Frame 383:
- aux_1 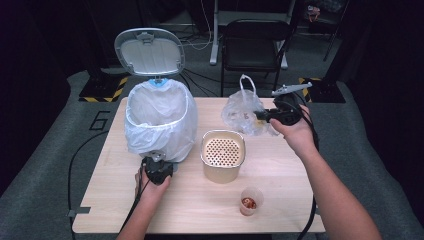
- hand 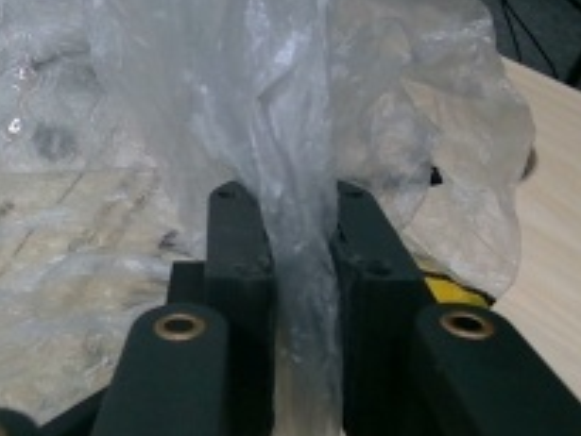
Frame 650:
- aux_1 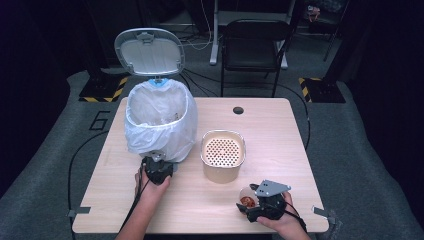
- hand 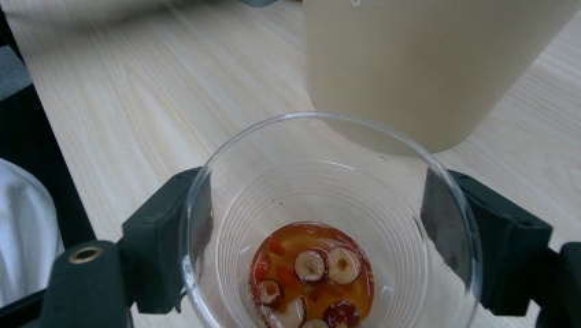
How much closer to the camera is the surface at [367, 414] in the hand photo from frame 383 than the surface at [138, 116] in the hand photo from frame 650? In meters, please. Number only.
0.13
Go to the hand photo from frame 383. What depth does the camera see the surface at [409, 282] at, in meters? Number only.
0.08
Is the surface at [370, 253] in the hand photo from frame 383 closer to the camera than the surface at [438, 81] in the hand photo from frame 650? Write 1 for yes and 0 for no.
1
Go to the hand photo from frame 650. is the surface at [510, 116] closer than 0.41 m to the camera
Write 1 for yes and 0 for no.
1
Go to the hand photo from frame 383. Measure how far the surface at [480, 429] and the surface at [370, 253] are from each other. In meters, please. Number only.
0.03
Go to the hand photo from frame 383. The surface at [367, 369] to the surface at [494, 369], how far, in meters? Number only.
0.02
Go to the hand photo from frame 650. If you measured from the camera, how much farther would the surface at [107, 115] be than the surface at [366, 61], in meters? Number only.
0.06
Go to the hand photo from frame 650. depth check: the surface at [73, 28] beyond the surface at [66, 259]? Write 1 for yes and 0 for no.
1
